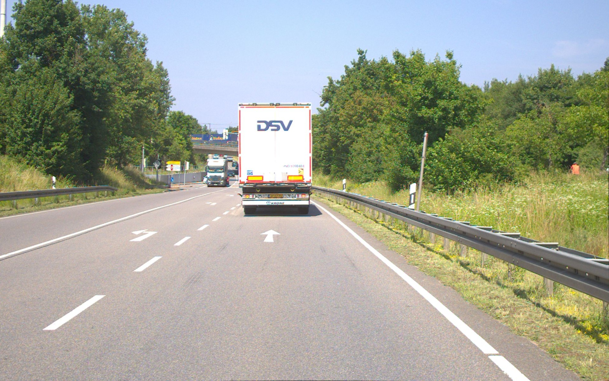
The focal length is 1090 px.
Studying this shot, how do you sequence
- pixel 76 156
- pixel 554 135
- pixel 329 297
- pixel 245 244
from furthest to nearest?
pixel 76 156, pixel 554 135, pixel 245 244, pixel 329 297

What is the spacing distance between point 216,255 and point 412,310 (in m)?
8.32

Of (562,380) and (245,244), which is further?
(245,244)

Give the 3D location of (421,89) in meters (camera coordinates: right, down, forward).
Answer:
(5.82, -4.73, 53.38)

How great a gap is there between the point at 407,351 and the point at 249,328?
198 cm

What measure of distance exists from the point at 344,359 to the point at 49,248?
43.9 feet

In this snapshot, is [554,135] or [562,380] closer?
[562,380]

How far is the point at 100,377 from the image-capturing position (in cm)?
807

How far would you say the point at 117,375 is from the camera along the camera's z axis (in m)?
8.15

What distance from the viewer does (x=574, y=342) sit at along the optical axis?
9.47 m

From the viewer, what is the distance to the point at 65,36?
7226 centimetres

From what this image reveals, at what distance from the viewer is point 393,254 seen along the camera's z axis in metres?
20.2

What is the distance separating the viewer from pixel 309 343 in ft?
31.6

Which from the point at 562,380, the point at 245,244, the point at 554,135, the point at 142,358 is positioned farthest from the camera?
the point at 554,135

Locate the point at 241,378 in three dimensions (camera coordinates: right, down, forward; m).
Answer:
(-0.45, 1.39, 7.95)

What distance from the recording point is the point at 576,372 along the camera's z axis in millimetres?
8159

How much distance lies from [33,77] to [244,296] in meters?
61.1

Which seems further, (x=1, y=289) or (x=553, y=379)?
(x=1, y=289)

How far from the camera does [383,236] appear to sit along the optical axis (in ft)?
84.2

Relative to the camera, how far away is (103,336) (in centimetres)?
1011

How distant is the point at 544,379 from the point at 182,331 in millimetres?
3755

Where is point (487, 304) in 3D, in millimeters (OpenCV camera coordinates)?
(2024, 1283, 11908)

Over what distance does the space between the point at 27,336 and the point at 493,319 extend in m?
4.60
